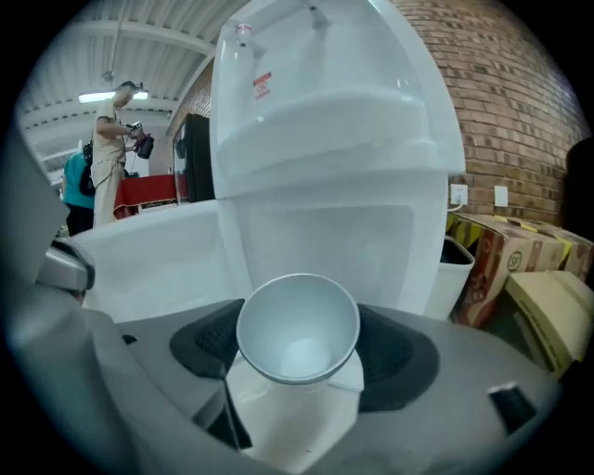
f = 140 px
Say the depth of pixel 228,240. The distance between the lens and pixel 228,240 is 219 millimetres.
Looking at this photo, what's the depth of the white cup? The white cup appears at a camera distance of 98 millimetres.
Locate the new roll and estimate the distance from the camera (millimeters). I can't tell, because I don't see any new roll.
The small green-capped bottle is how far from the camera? I can't spot any small green-capped bottle.
